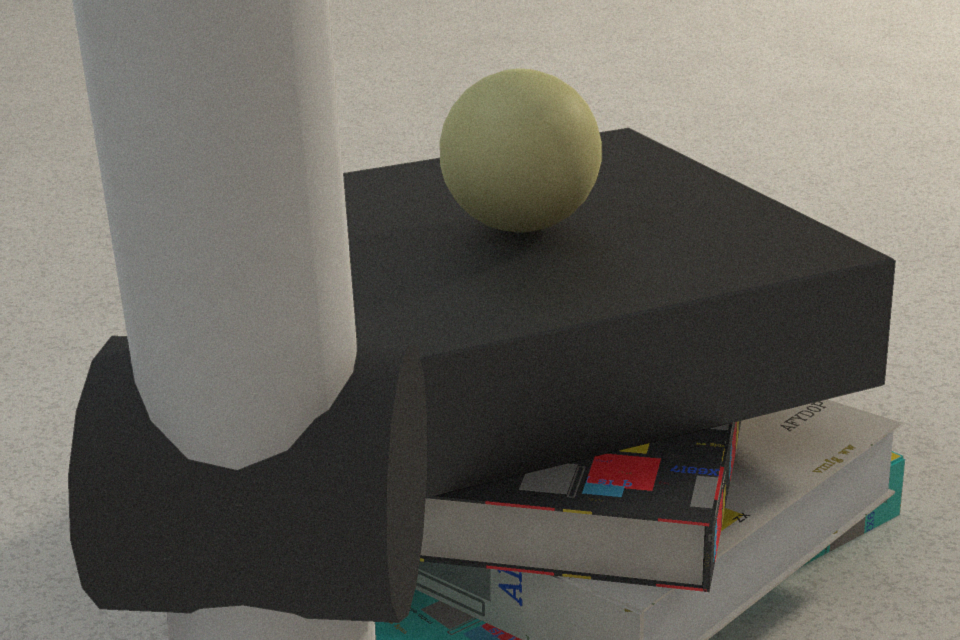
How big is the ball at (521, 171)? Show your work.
Real size ≈ 5.6 cm
Endpoints: (521, 69), (521, 232)
Size in the image = 232 - 69 = 163 px
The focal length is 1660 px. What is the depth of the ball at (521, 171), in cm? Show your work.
Distance = focal length × real size / size in the image = 1660 × 5.6 / 163 = 57.0 cm
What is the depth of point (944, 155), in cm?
107.6
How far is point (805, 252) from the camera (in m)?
0.565
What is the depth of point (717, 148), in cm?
109.7
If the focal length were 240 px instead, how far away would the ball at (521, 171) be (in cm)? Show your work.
Distance = focal length × real size / size in the image = 240 × 5.6 / 163 = 8.2 cm
